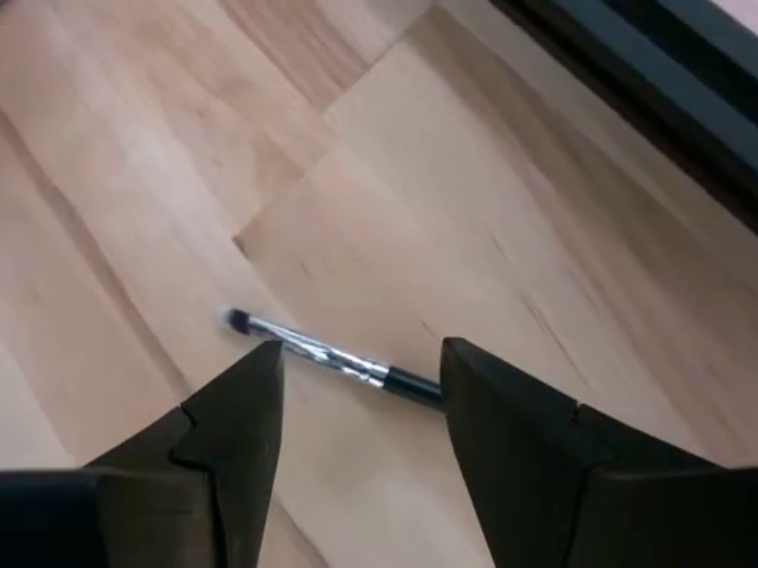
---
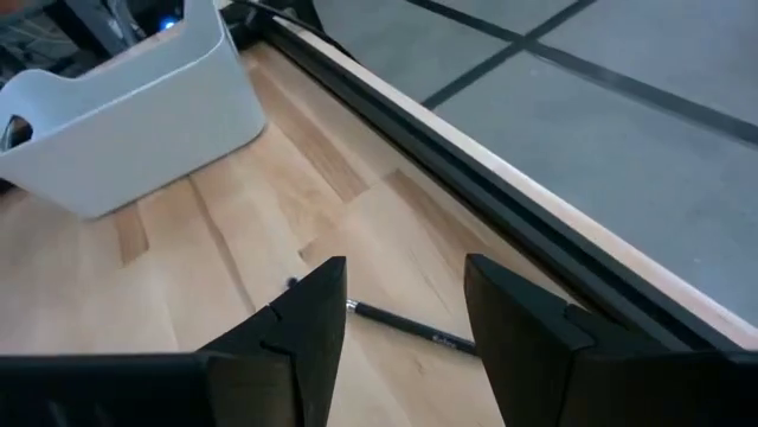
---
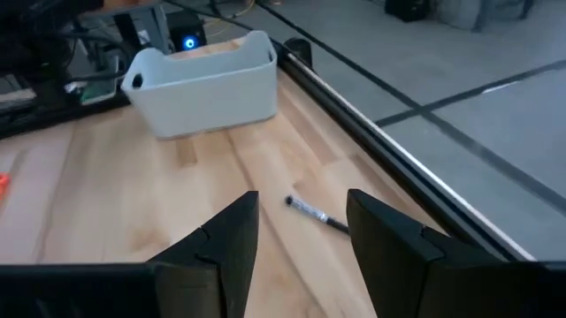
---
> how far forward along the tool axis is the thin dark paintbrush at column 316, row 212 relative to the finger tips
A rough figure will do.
147 millimetres.
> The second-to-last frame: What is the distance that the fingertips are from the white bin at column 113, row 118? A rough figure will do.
262 millimetres.
